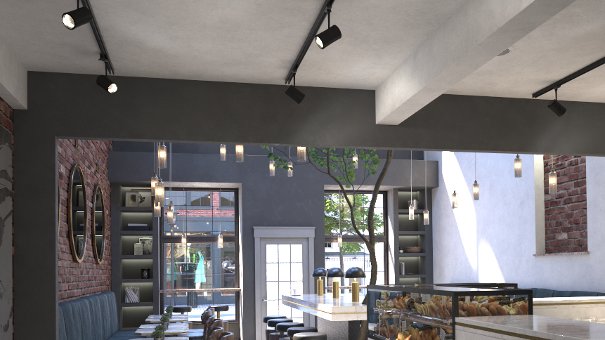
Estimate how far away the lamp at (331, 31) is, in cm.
361.6
